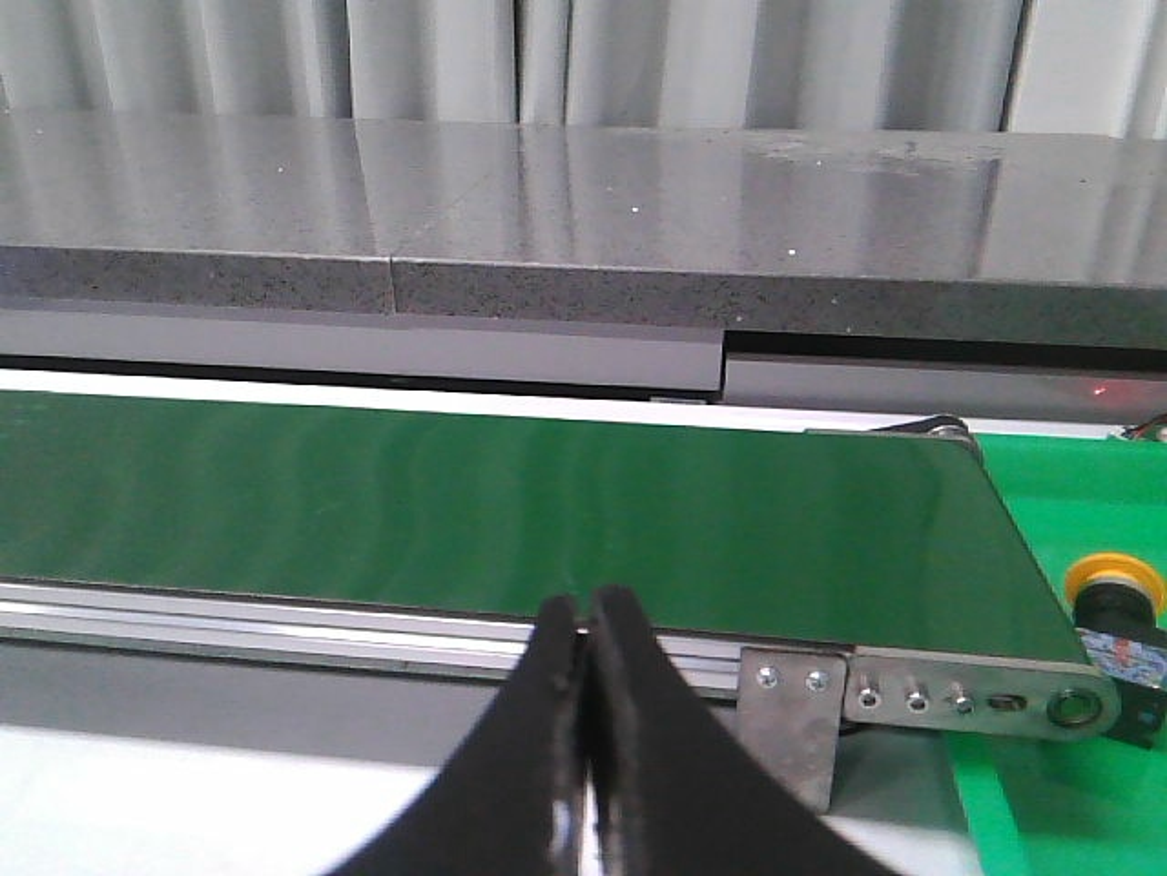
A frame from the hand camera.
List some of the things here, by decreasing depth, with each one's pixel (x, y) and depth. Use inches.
1. dark green panel: [885, 541], 13.4 in
2. green tray: [1093, 805], 12.4 in
3. metal bracket: [790, 701], 11.6 in

